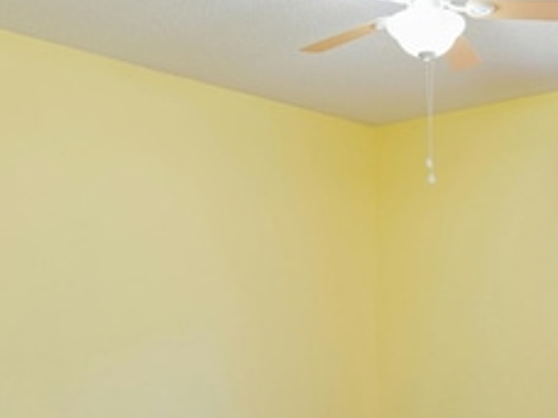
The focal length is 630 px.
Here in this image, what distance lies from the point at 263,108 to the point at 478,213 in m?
1.44

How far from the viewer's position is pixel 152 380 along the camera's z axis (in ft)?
11.2

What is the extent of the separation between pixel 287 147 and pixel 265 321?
1072 millimetres

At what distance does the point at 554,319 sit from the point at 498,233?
25.3 inches

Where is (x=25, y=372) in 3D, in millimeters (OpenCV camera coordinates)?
(-1028, 730, 3098)

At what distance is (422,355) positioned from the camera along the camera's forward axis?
4071mm

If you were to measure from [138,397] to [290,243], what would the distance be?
124cm

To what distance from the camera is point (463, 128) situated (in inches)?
153

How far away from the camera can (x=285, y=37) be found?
9.64 feet

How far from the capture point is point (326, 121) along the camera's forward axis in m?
4.27

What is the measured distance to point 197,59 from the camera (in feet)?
11.0

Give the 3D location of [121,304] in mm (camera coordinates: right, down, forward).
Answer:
(-707, 483, 3385)

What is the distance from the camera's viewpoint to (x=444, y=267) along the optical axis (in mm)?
3963

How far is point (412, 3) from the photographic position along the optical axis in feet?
6.31

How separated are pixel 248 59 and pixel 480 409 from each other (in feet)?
7.89

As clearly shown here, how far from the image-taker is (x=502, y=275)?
11.8 feet

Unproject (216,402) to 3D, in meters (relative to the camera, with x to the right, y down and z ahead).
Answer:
(-0.30, 1.07, 3.62)

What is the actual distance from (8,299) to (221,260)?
3.40ft
